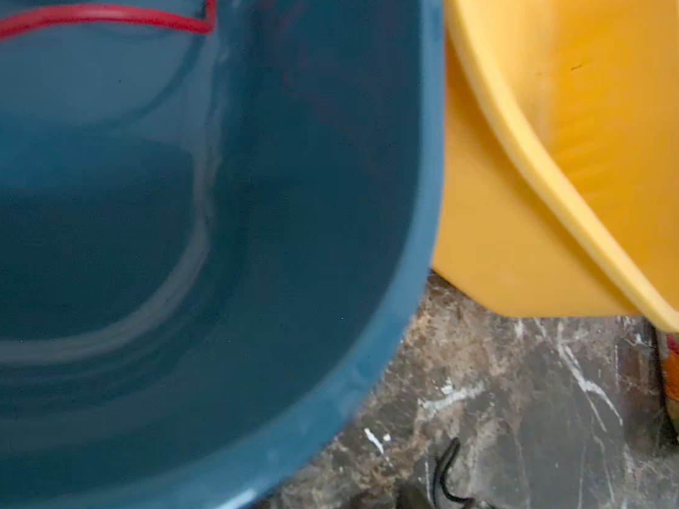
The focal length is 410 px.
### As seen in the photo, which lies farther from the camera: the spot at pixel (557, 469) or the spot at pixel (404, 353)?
The spot at pixel (557, 469).

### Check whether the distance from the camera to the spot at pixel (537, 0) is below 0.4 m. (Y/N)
Y.

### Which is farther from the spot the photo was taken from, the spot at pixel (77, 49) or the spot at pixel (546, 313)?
The spot at pixel (546, 313).

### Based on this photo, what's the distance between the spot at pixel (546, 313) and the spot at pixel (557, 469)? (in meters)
0.089 m.

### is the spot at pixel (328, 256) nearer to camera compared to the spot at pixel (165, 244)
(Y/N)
Y.

